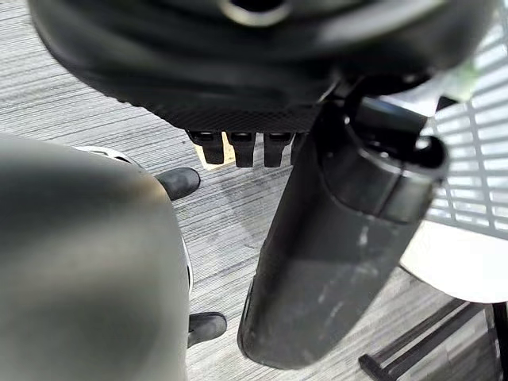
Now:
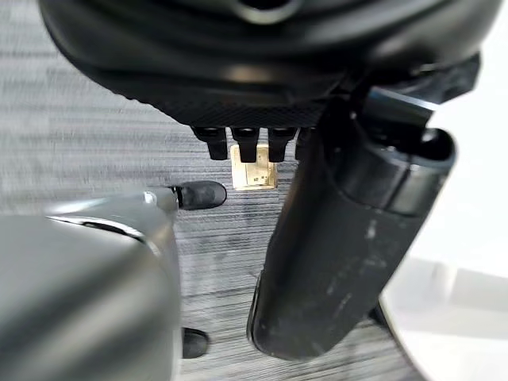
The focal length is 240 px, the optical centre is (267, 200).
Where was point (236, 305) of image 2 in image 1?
[241, 279]
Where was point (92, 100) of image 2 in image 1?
[30, 117]
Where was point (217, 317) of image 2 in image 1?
[227, 294]
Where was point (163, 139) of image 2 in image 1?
[118, 138]
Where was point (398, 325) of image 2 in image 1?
hidden
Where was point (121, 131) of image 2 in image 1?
[71, 141]
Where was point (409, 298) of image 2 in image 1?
hidden
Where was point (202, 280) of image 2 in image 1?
[202, 265]
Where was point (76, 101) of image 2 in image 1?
[15, 123]
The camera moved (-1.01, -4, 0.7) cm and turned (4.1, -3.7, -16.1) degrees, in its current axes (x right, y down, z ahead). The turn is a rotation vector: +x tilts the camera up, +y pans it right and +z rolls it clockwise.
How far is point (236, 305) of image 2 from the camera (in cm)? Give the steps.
Match in image 1: (241, 279)
Lens distortion: small
Without the rotation = (241, 279) rotated by (-4.1, 3.7, 16.1) degrees = (232, 289)
Disparity in y = 289 - 305 = -16 px
Pixels from centre = 289 - 200 = 89 px
Depth = (focal length * move down - pixels from centre * move ahead) / disparity = (240 * (-4) - 89 * 0.7) / (-16) = (-960 - 62.3) / (-16) = -1022.3 / (-16) = 63.9 cm
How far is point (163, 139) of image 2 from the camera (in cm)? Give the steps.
Match in image 1: (118, 138)
Lens distortion: small
Without the rotation = (118, 138) rotated by (-4.1, 3.7, 16.1) degrees = (160, 123)
Disparity in y = 123 - 139 = -16 px
Pixels from centre = 123 - 200 = -77 px
Depth = (focal length * move down - pixels from centre * move ahead) / disparity = (240 * (-4) - (-77) * 0.7) / (-16) = (-960 - (-53.9)) / (-16) = -906.1 / (-16) = 56.6 cm
